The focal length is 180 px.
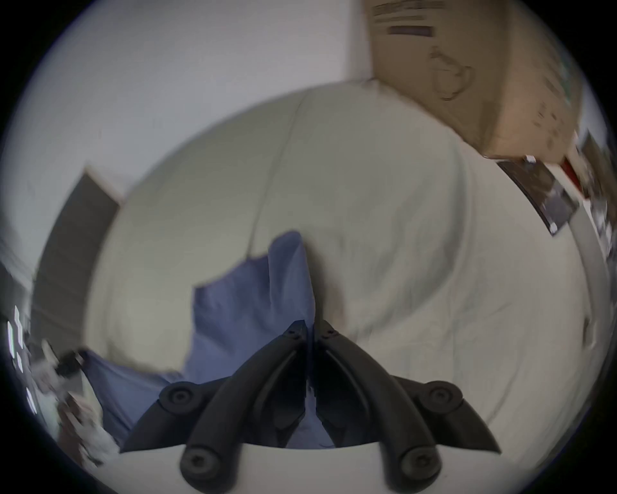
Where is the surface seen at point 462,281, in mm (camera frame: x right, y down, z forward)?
(148, 33, 132)

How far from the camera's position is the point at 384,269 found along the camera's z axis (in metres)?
0.161

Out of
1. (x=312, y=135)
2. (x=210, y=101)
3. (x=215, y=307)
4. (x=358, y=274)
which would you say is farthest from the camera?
(x=210, y=101)

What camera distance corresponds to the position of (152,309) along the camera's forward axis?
8.44 inches

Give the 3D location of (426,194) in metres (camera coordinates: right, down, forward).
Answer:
(0.144, -0.064, 0.186)

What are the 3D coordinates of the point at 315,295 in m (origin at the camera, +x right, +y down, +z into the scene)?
(0.007, 0.045, 0.167)

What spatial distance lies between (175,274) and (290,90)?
74.1 cm

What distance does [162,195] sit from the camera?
0.400 meters

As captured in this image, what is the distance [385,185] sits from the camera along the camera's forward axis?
0.207 meters

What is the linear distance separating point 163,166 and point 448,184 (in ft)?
3.107

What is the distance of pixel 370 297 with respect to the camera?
153mm

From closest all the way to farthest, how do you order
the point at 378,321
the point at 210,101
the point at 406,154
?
the point at 378,321
the point at 406,154
the point at 210,101

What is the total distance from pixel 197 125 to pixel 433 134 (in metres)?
0.853

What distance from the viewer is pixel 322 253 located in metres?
0.185

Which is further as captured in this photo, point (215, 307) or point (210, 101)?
point (210, 101)

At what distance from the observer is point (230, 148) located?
0.385m

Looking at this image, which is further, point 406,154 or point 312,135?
point 312,135

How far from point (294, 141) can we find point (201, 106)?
0.595 meters

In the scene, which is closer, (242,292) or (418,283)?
(418,283)

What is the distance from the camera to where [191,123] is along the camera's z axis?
56.2 cm

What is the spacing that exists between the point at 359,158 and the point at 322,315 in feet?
0.717

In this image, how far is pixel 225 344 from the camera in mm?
164

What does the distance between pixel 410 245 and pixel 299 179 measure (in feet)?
0.563
